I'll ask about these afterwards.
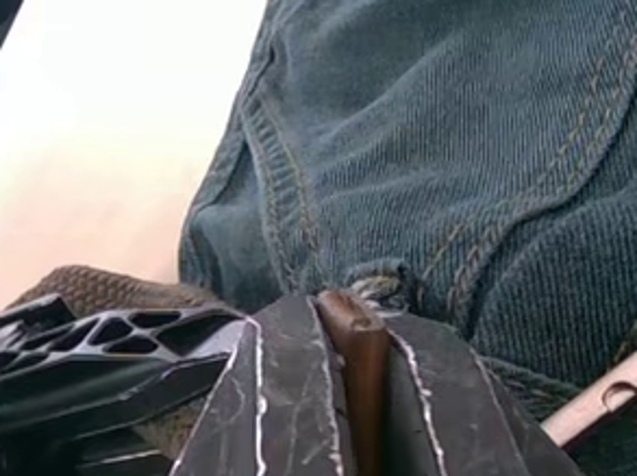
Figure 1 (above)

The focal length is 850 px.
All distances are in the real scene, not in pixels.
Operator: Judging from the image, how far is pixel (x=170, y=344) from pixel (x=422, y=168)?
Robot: 3.0 inches
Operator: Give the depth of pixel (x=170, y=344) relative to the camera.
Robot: 6.3 inches
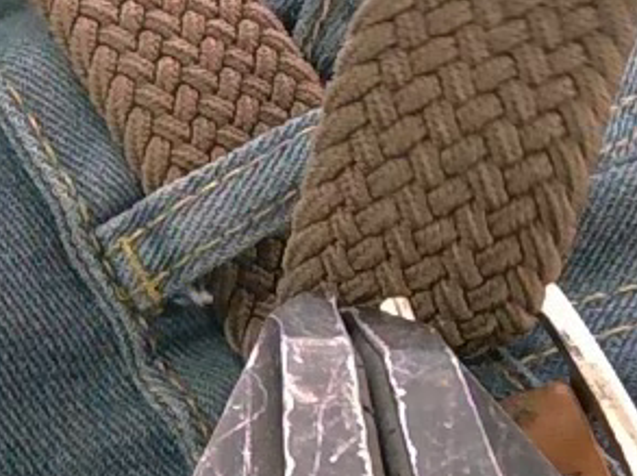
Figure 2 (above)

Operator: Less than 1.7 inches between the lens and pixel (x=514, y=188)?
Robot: nope
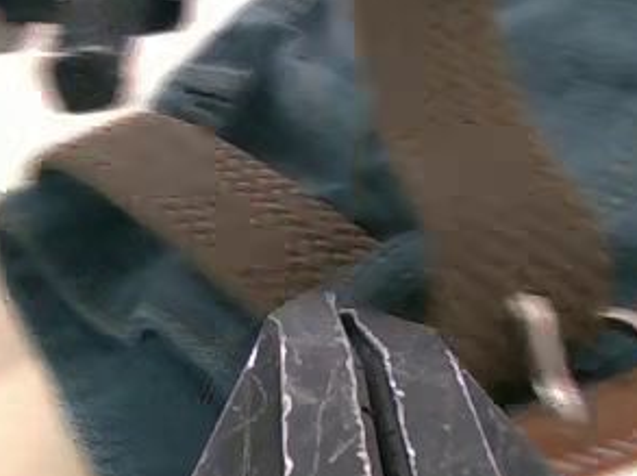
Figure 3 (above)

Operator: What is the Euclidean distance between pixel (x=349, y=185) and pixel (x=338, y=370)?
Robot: 5.0 inches
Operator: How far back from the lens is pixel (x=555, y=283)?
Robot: 5.2 inches
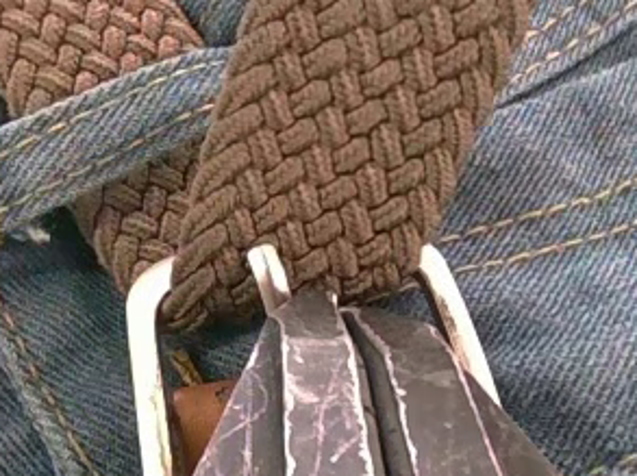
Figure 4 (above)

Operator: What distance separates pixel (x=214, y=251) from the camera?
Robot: 3.8 inches
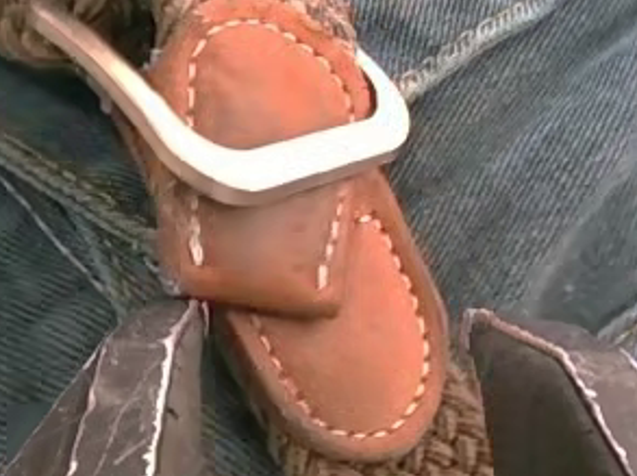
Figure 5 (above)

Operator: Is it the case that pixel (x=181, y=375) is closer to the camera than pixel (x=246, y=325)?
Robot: yep
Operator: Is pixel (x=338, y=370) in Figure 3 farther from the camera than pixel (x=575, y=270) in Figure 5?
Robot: nope
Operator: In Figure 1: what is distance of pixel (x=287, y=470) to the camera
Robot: 2.6 inches
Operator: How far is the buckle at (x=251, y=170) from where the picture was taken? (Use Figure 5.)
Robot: 4.0 inches
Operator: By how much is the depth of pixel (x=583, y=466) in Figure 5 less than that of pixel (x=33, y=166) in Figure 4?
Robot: 1.4 inches
